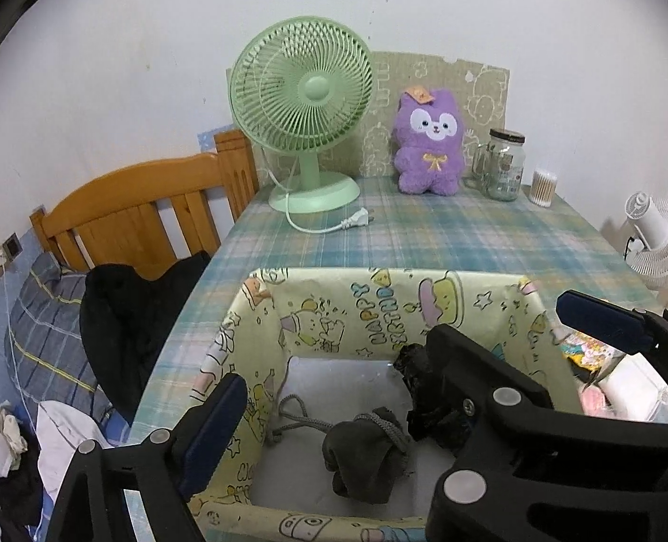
When you look at this picture and think about how far things are from the camera, which would you say is nearer, the grey drawstring pouch @ <364, 458> or the purple plush toy @ <428, 144>? Reply in plain English.
=> The nearer one is the grey drawstring pouch.
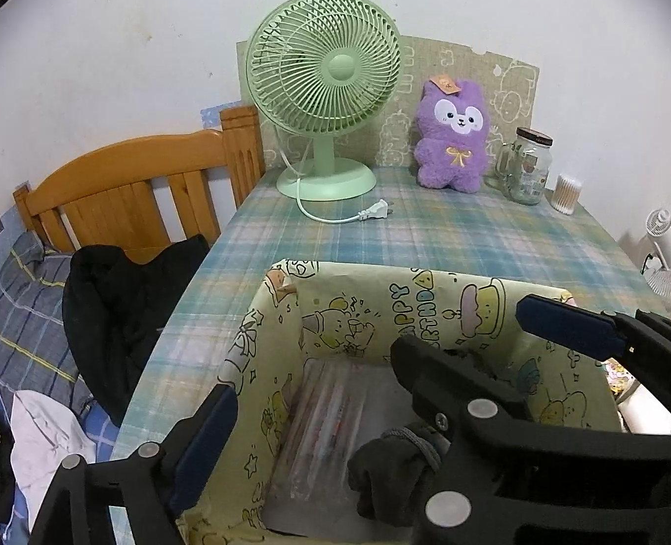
When you look at this picture and think about how far things are from the camera, which would you say is nearer, the yellow cartoon-print box @ <416, 297> or the green fan @ <325, 74>? Reply in plain English.
=> The nearer one is the yellow cartoon-print box.
